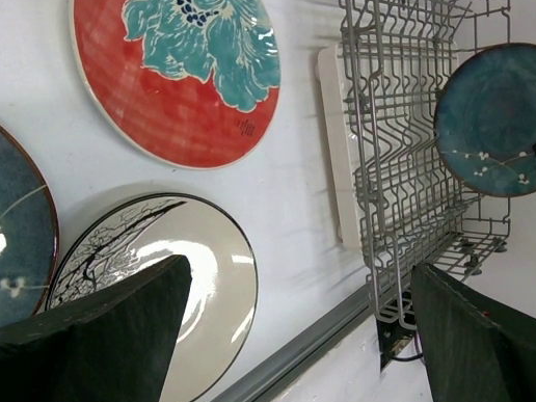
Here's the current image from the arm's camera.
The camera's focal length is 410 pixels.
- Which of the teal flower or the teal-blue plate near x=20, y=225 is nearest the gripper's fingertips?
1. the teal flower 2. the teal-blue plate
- 2.
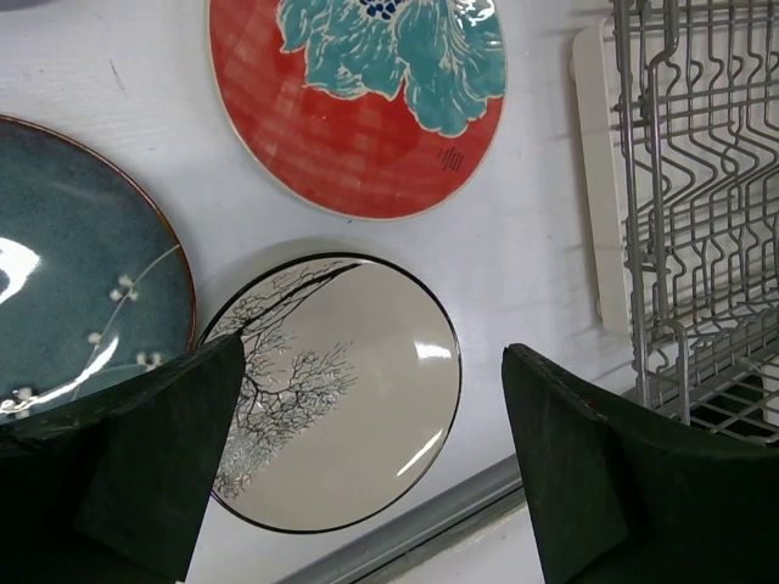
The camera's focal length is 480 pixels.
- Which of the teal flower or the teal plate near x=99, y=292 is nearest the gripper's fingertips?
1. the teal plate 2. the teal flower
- 1.
